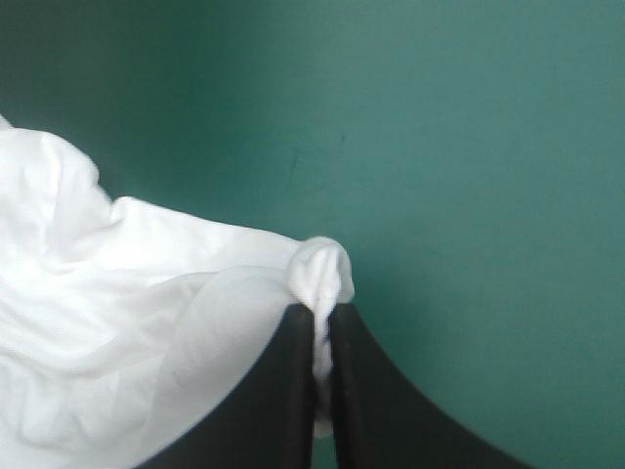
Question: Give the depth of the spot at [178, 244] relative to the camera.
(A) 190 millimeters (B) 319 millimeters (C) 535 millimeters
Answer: (B)

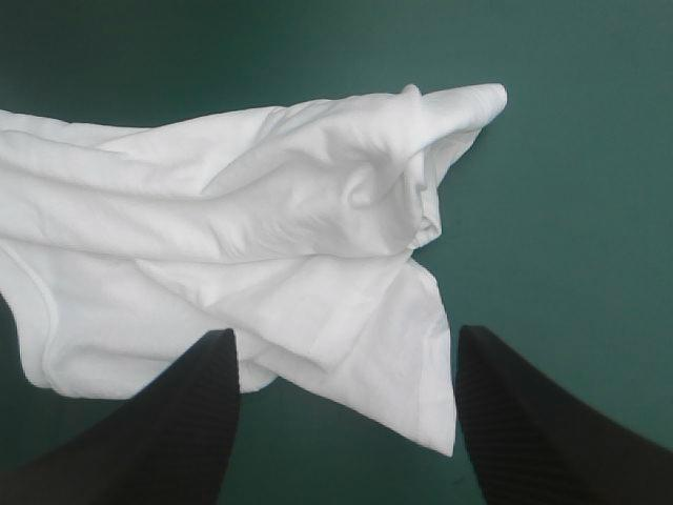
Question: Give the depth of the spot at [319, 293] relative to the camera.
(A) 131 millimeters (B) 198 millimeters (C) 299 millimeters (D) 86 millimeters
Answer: (C)

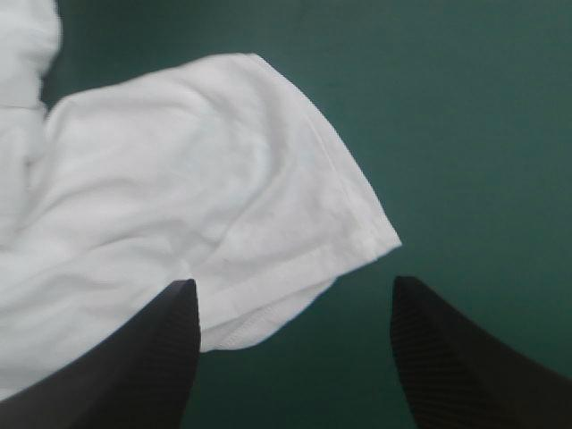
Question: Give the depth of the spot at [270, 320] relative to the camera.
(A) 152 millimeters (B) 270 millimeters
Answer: (B)

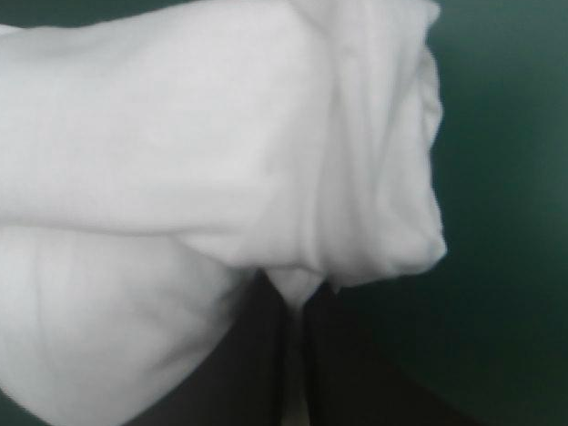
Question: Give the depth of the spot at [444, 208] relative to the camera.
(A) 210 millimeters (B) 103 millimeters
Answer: (B)

